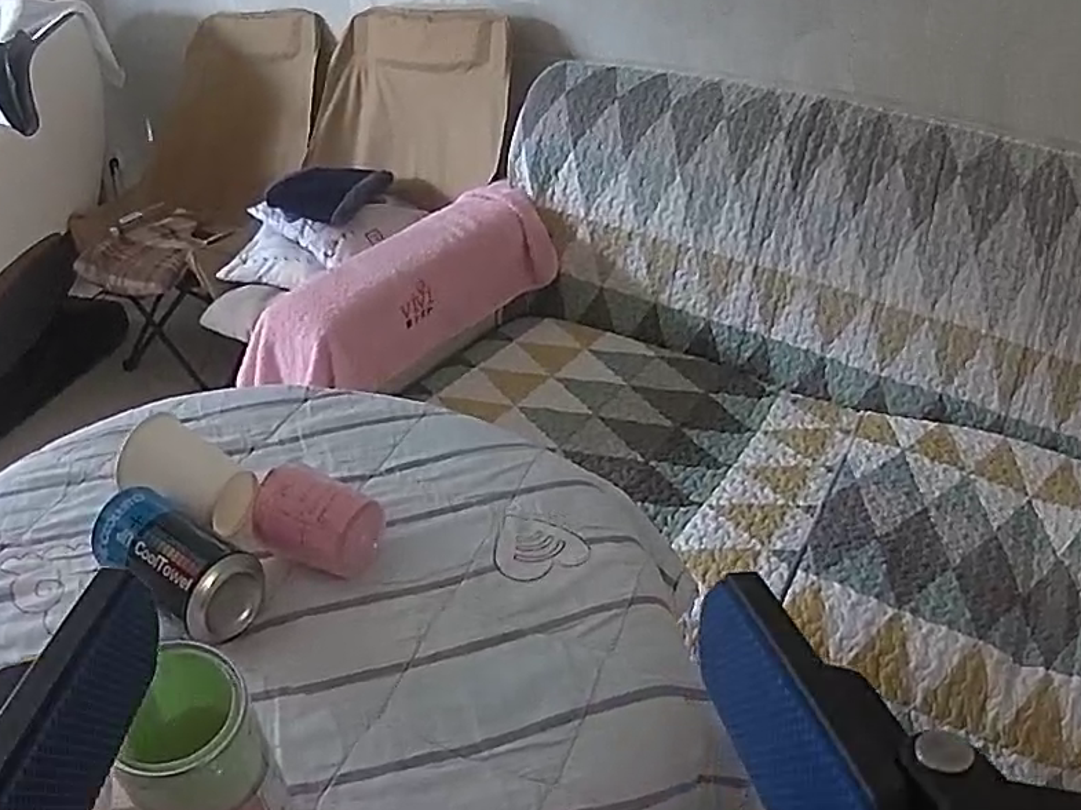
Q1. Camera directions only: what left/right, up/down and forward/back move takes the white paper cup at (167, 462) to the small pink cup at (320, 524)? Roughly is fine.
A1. right: 5 inches / down: 1 inch / back: 2 inches

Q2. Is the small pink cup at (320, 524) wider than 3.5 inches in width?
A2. nope

